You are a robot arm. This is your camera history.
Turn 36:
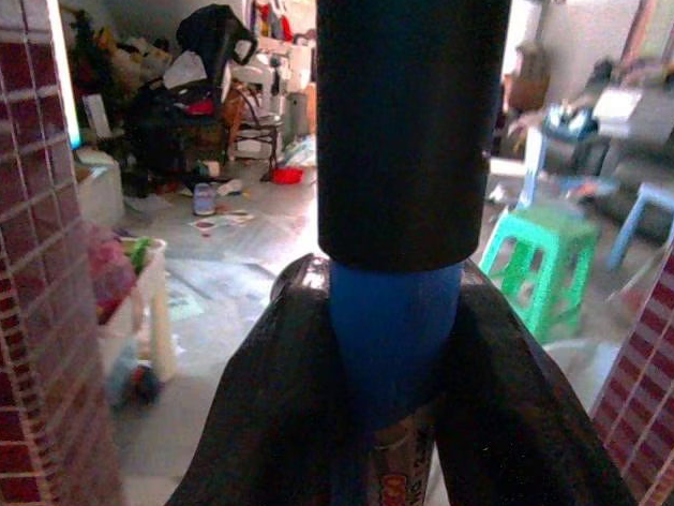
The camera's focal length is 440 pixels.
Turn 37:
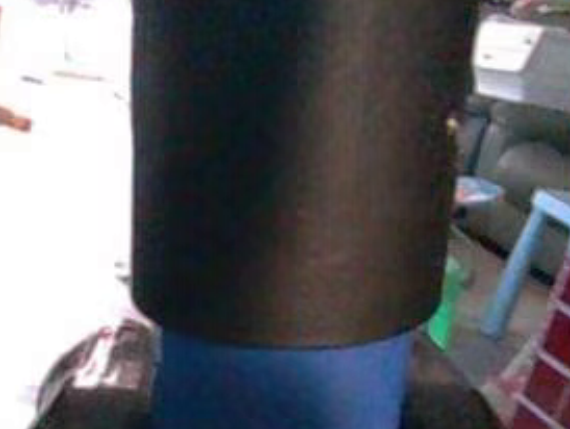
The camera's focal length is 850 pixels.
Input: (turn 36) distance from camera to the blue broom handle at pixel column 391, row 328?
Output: 0.063 m
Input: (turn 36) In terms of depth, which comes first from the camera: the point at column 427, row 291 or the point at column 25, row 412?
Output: The point at column 427, row 291
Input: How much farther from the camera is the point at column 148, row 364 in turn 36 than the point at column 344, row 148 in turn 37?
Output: 1.139 m
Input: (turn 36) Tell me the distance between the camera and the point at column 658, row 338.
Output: 0.692 m
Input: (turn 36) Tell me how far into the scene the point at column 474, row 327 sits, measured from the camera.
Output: 0.069 m
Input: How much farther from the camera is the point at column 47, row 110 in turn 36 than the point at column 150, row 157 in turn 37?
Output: 0.381 m
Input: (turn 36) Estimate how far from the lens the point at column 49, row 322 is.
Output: 0.465 m
